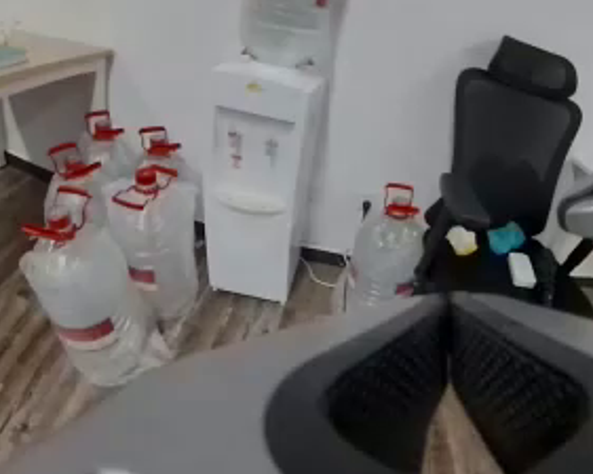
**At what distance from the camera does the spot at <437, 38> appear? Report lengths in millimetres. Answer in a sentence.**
The spot at <437, 38> appears at a camera distance of 832 millimetres.

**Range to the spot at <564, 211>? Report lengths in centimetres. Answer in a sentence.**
The camera sees the spot at <564, 211> at a depth of 16 centimetres.

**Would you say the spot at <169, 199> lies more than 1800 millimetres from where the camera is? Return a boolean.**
False

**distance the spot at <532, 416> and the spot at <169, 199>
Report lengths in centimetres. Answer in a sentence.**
Measured point to point, the spot at <532, 416> and the spot at <169, 199> are 109 centimetres apart.

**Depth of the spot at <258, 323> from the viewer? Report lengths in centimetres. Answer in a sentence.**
The spot at <258, 323> sits 127 centimetres from the camera.

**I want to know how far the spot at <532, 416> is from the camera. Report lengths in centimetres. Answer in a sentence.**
Along the camera's viewing axis, the spot at <532, 416> is 7 centimetres out.

